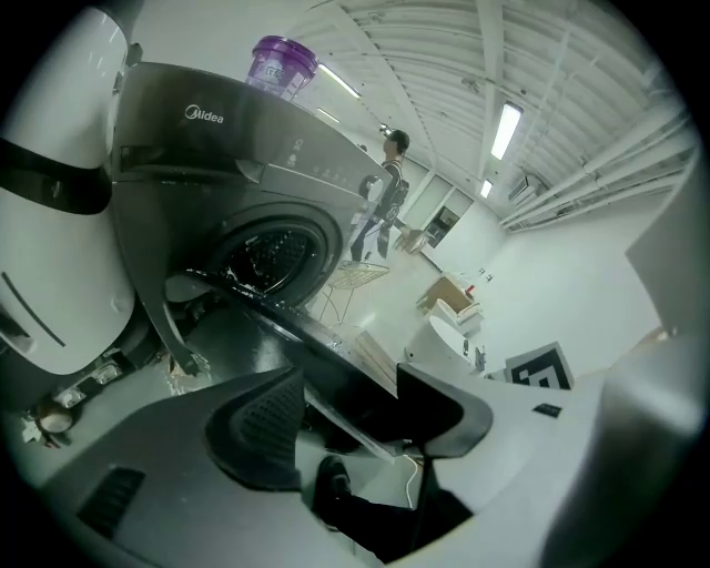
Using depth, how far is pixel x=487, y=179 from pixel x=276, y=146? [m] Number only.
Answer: 4.52
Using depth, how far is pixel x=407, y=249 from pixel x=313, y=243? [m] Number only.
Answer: 4.50
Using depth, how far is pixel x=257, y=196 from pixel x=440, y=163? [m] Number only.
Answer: 5.68
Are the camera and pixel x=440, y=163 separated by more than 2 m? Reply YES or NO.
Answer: YES
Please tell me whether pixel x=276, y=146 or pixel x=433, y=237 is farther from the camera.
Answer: pixel x=433, y=237
